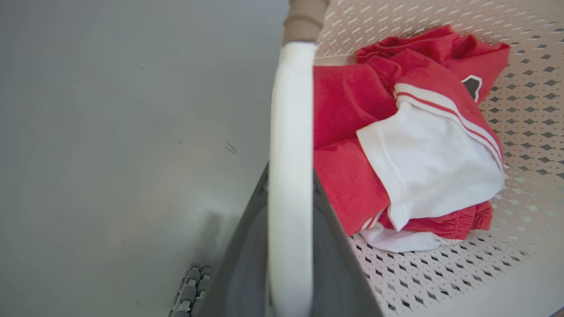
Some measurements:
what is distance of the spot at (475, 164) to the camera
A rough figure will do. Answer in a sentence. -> As far as I can tell, the spot at (475, 164) is 16 cm from the camera.
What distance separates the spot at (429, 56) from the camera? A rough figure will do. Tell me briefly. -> The spot at (429, 56) is at a depth of 17 cm.
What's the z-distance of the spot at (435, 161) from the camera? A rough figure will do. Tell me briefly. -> The spot at (435, 161) is at a depth of 16 cm.
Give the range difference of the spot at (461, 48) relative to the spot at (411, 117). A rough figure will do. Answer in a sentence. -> The depth of the spot at (461, 48) minus the depth of the spot at (411, 117) comes out to 3 cm.
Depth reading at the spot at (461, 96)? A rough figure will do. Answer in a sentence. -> In camera coordinates, the spot at (461, 96) has a depth of 17 cm.
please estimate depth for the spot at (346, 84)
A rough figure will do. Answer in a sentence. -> Looking through the camera, the spot at (346, 84) is about 16 cm away.
